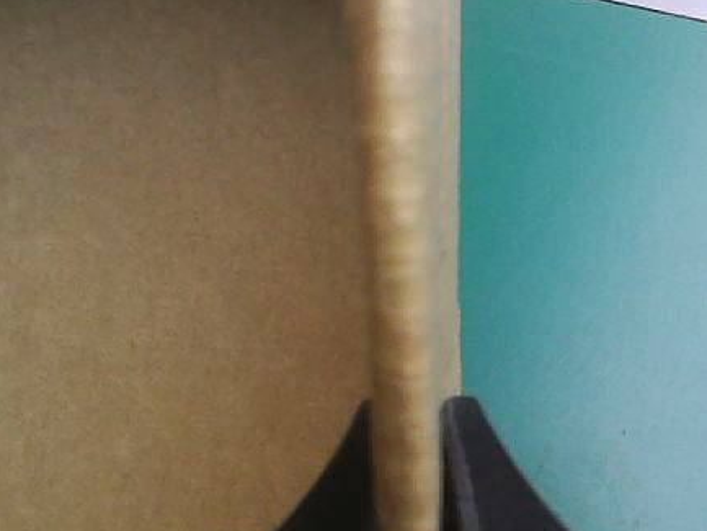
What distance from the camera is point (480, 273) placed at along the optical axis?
41.7 centimetres

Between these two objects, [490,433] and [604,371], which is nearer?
[490,433]

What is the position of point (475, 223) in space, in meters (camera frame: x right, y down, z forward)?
(0.066, -0.023, 0.431)

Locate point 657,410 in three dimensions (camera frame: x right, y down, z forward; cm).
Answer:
(13.8, 6.6, 36.2)

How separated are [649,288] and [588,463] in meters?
0.092

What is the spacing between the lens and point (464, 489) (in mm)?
91

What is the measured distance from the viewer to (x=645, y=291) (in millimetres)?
389

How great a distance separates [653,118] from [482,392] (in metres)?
0.182

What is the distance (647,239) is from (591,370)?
76mm

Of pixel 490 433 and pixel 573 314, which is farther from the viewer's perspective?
pixel 573 314

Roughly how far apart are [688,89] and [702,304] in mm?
133

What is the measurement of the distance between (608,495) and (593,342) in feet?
0.237

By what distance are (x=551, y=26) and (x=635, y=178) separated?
4.86 inches

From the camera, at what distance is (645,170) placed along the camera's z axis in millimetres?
420

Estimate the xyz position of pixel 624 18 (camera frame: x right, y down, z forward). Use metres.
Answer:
(0.163, -0.148, 0.473)

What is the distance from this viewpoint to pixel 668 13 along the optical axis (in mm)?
466

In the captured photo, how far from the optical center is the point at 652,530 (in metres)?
0.341

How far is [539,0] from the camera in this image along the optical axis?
19.57 inches

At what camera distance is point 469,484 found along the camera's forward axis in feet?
0.302

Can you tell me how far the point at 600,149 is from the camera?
434 millimetres
